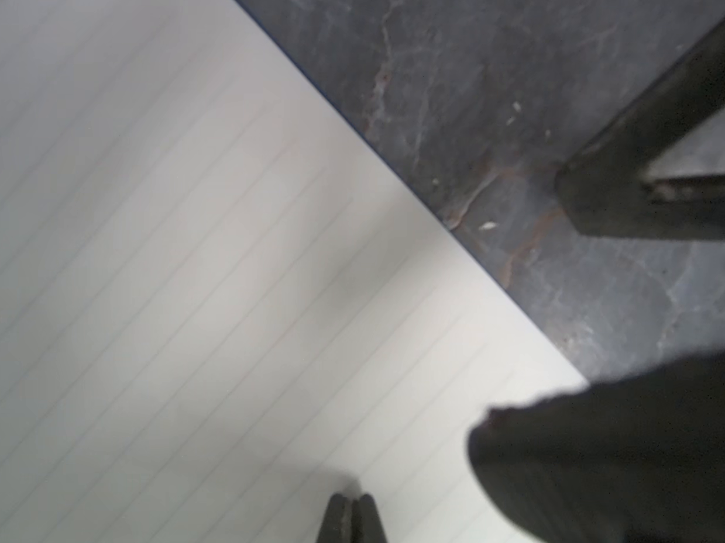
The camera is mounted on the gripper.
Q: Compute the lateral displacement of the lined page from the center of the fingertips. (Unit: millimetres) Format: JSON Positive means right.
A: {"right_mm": -49}
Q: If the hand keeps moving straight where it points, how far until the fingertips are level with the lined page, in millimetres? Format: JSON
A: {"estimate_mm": 17}
